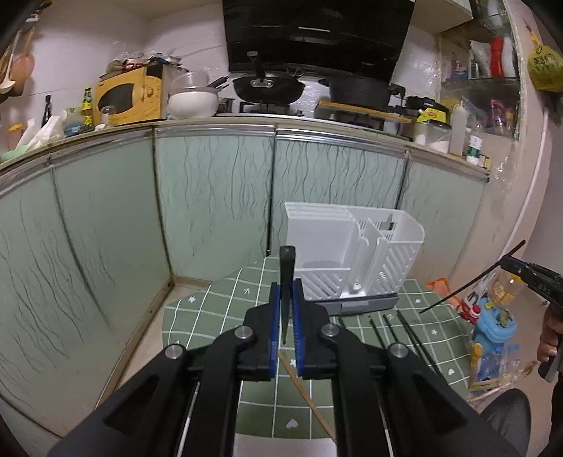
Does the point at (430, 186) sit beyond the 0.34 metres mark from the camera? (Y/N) Y
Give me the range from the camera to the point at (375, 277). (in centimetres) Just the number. 35.9
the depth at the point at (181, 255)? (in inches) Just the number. 35.5
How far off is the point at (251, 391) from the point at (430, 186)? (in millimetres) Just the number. 817
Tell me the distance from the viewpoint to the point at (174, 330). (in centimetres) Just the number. 32.3
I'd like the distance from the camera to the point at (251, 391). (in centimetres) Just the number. 24.4
